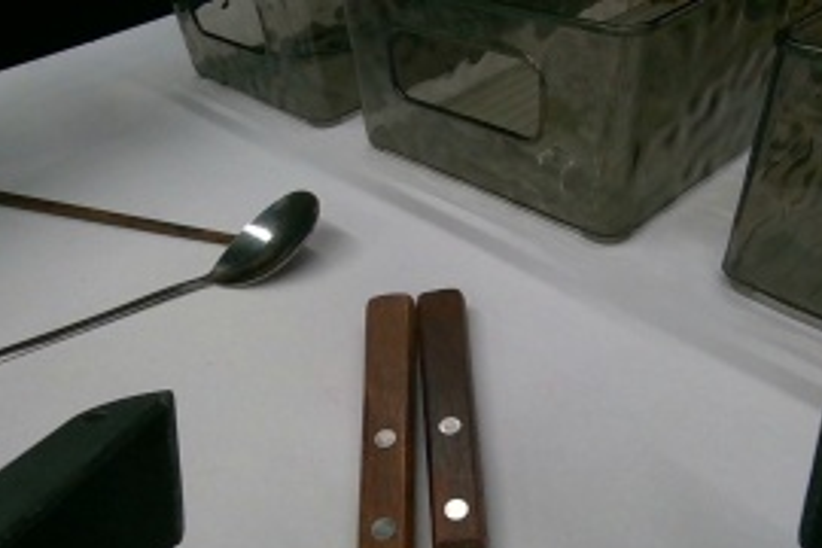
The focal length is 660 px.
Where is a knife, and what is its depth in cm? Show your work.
Pixel: (458, 500)
Edge pixels: (430, 512), (482, 508)
Apparent span = √((482 − 430)² + (512 − 508)²) = 52 px
Real span ≈ 1.3 cm
Distance = focal length × real span / apparent span = 660 × 1.3 / 52 = 16.5 cm
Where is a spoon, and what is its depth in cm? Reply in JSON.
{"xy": [263, 248], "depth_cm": 24.8}
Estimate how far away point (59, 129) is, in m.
0.39
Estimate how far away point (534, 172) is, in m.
0.25
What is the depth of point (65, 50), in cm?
55.3
